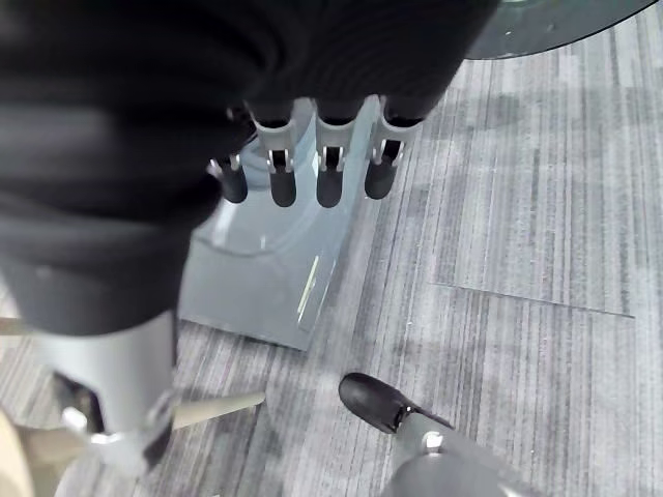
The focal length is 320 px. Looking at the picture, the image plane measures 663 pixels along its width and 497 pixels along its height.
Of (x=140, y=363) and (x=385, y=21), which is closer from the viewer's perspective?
(x=385, y=21)

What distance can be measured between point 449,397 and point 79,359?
53.7cm

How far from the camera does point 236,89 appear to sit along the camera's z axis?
6.0 cm

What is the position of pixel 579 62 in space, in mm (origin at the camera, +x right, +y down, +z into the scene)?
(498, -400, 631)

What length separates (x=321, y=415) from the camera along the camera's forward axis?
0.554 meters

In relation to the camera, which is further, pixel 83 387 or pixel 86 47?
pixel 83 387

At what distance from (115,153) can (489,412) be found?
57.6cm

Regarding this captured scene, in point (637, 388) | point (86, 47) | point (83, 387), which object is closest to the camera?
point (86, 47)

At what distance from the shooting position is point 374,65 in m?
0.070

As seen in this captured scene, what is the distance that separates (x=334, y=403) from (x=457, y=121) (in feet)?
1.947

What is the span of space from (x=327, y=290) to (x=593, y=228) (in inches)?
17.91

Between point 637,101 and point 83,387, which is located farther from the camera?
point 637,101

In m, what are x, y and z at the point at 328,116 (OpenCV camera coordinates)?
(0.002, -0.061, 0.132)

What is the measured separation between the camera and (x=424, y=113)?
0.347 feet

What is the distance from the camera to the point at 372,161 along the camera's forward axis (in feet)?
0.510

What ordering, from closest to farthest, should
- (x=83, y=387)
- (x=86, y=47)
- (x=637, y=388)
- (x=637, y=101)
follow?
1. (x=86, y=47)
2. (x=83, y=387)
3. (x=637, y=388)
4. (x=637, y=101)

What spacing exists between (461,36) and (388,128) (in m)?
0.062

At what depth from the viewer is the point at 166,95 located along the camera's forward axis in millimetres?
52

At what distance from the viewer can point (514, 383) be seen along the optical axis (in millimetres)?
496

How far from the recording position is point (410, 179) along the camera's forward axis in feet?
2.103

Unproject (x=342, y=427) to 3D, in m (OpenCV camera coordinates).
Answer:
(0.030, 0.267, 0.541)

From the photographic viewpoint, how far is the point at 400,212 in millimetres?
624
